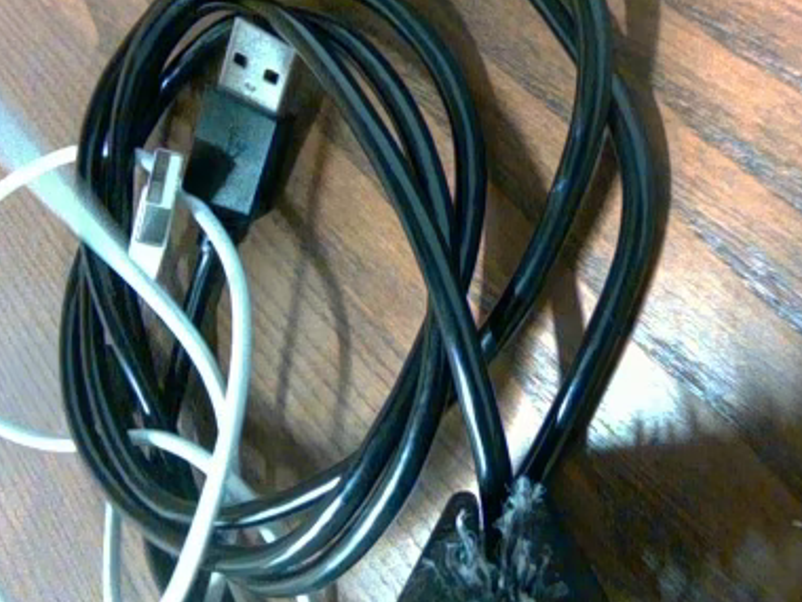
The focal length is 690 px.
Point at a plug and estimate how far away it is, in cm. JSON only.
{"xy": [245, 125], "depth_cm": 11.8}
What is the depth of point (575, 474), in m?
0.094
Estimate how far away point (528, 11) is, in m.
0.096
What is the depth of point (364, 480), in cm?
10.1
